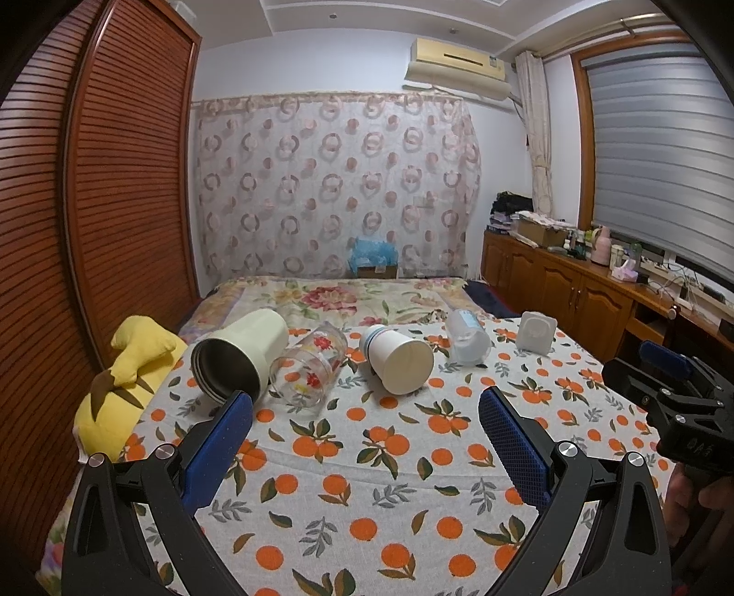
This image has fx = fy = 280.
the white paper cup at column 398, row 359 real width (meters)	0.063
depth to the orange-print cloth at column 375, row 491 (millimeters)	205
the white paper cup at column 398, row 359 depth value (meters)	0.308
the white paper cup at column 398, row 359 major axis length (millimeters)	93
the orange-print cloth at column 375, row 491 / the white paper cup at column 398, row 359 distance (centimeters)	14.7
